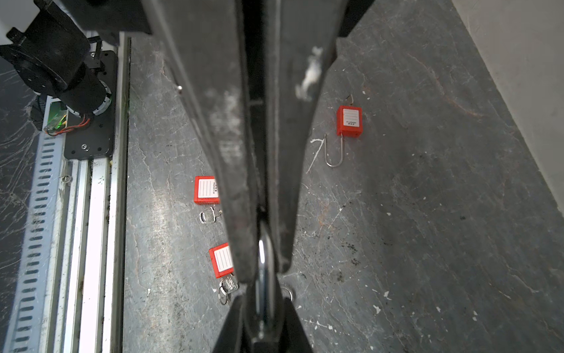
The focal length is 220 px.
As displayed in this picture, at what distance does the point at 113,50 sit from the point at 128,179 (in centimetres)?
24.8

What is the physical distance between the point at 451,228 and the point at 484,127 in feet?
0.671

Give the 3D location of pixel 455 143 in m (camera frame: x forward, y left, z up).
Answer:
(0.432, -0.307, 0.056)

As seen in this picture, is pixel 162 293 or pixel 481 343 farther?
pixel 481 343

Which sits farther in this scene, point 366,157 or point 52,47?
point 366,157

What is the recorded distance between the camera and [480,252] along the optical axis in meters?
0.377

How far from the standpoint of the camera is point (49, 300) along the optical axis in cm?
27.4

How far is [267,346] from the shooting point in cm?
6.4

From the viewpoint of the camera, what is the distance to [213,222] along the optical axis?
1.099ft

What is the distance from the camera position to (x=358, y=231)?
1.185ft

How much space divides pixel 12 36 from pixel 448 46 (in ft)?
2.316

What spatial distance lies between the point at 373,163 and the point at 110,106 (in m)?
0.458

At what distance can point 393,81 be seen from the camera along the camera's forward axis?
46.0cm

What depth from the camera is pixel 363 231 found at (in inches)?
14.28

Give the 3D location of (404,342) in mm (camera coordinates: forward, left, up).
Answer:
(323, -167, -214)

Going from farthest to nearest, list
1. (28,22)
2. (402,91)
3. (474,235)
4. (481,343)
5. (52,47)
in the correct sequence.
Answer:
(402,91) > (474,235) > (481,343) > (52,47) > (28,22)

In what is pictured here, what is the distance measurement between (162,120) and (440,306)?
0.514 metres

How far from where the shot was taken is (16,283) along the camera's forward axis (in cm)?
27.3

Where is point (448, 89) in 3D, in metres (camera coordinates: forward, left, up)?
(0.469, -0.320, 0.158)

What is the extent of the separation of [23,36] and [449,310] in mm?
633

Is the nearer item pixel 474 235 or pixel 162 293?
pixel 162 293

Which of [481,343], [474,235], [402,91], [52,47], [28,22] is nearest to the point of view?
[28,22]

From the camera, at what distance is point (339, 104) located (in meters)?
0.429
